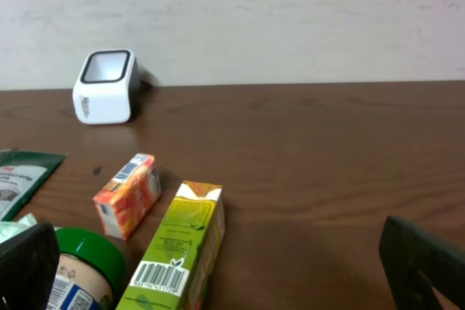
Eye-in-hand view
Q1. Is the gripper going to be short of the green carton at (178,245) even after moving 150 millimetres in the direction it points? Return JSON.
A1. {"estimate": false}

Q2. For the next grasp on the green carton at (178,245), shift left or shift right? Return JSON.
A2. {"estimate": "left"}

